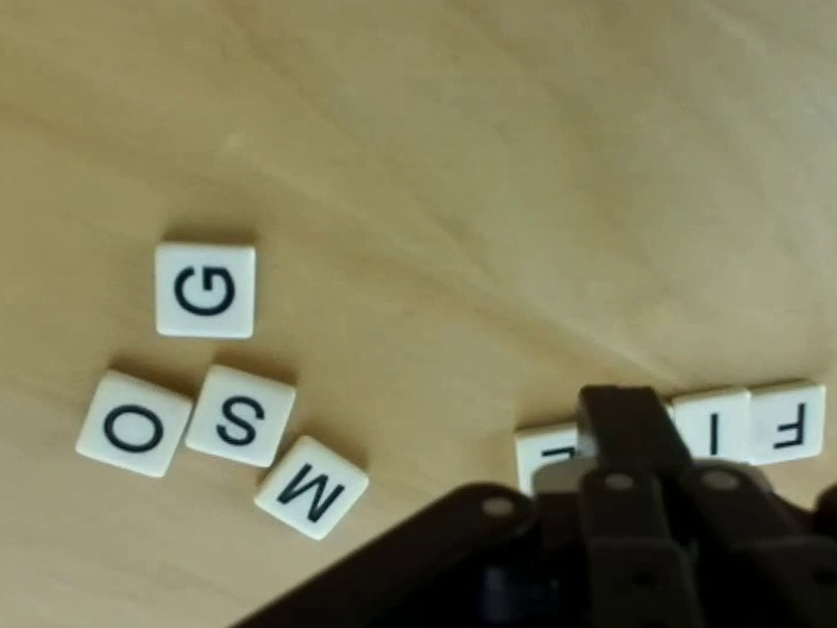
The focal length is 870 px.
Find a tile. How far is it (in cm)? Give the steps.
Location: (237, 429)
Endpoints: (197, 404), (284, 430)
Span in pixels = √((284 - 197)² + (430 - 404)²) = 91 px
True span ≈ 1.9 cm
Distance = focal length × true span / span in pixels = 870 × 1.9 / 91 = 18.2 cm
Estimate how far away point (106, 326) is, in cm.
17.4
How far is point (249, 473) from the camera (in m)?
0.191
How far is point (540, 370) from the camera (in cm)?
19.5
